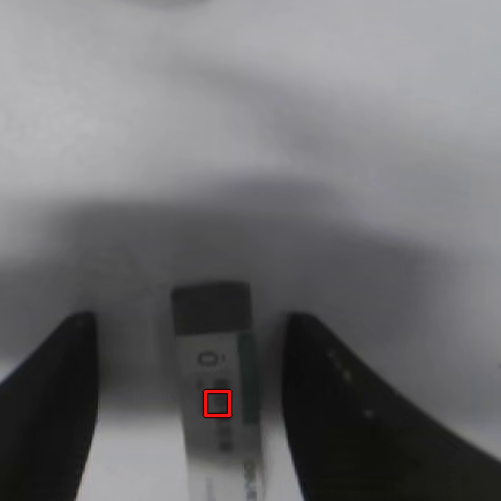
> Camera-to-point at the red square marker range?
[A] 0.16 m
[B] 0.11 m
[B]
